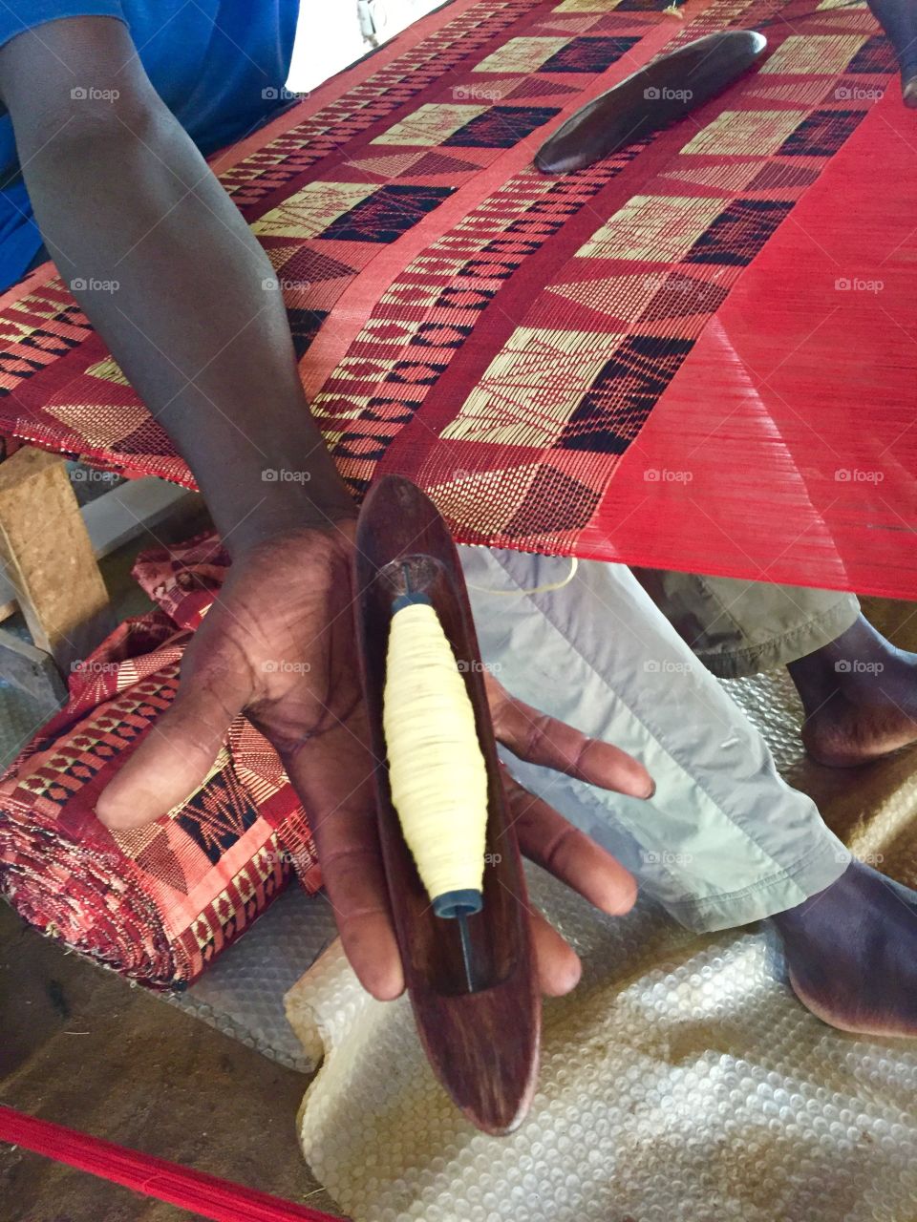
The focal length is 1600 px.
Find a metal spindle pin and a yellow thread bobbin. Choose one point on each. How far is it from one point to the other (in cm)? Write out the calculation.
Metal spindle pin: pixel (449, 909), depth ≈ 61.1 cm
Yellow thread bobbin: pixel (435, 758), depth ≈ 64.1 cm
Difference across the image ≈ 5.6 cm
Depth difference = 64.1 - 61.1 = 3.0 cm
Total distance = sqrt(difference across the image^2 + depth difference^2) = sqrt(5.6^2 + 3.0^2) = 6.4 cm
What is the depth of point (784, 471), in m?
0.732
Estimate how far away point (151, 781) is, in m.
0.636
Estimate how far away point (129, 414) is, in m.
0.860
